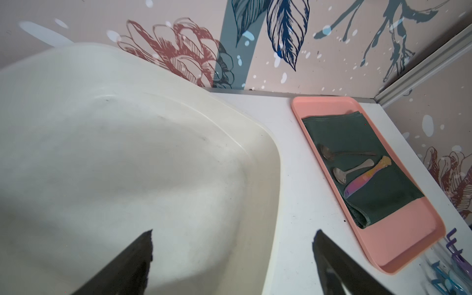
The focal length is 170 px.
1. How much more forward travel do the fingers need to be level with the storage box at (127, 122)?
20.8cm
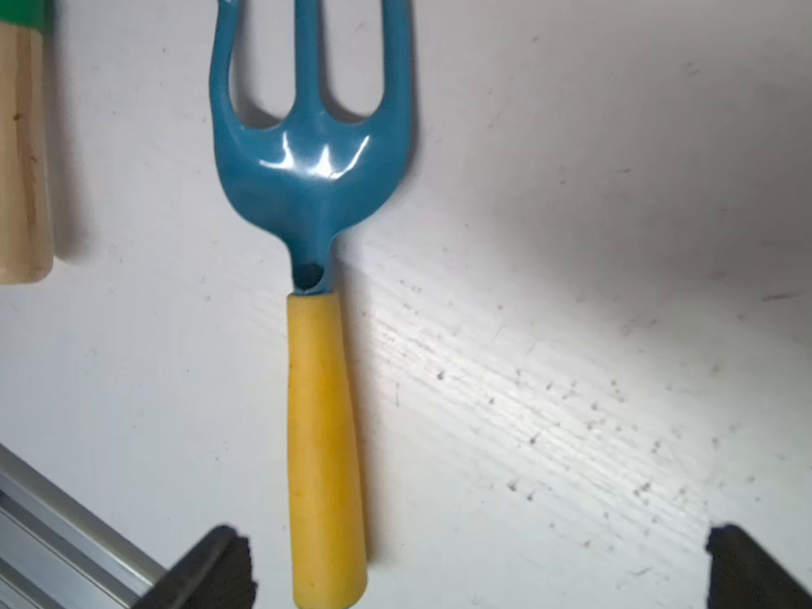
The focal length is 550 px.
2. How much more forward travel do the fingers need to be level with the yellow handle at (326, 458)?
7.0cm
